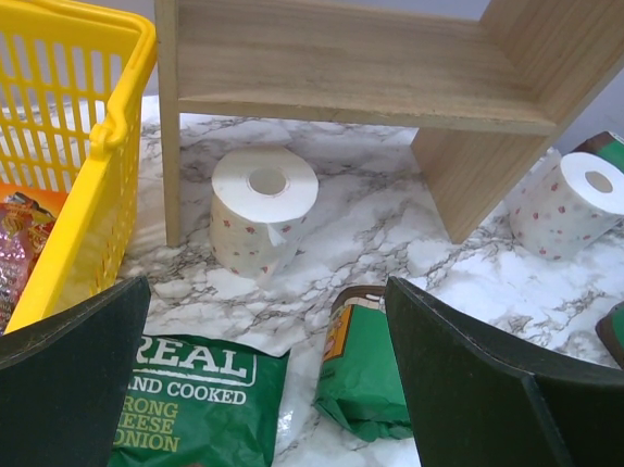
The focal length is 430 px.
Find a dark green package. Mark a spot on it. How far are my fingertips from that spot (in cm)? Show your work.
Where the fingertips would meet: pixel (265, 289), depth ≈ 14.9 cm
Dark green package: pixel (359, 388), depth ≈ 35.2 cm
Ahead = object depth − fingertip depth = 35.2 − 14.9 = 20.3 cm
Right of the fingertips ≈ 6.9 cm
Down from the fingertips ≈ 10.8 cm
Straight-line distance = √(ahead² + right² + down²) = √(20.3² + 6.9² + 10.8²) = 24.0 cm
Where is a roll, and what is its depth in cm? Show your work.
Location: (578, 200)
Edges: (545, 176), (597, 238)
Apparent size = √((597 − 545)² + (238 − 176)²) = 81 px
Real size ≈ 10.7 cm
Depth = focal length × real size ÷ apparent size = 430 × 10.7 ÷ 81 = 56.8 cm
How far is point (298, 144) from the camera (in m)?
0.656
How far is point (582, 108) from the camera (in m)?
0.409
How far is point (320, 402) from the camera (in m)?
0.381
